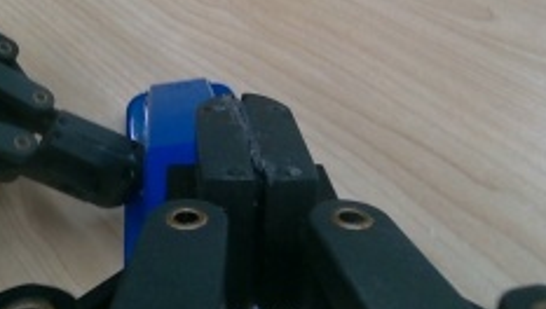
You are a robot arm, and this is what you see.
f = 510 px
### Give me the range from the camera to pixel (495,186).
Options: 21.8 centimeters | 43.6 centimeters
21.8 centimeters

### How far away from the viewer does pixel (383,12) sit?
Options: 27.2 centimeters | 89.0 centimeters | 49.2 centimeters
27.2 centimeters

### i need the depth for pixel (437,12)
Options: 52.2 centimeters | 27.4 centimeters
27.4 centimeters

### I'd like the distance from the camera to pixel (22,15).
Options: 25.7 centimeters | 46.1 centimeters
25.7 centimeters

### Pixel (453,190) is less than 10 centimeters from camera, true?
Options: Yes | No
No

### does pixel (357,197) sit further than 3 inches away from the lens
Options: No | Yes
Yes

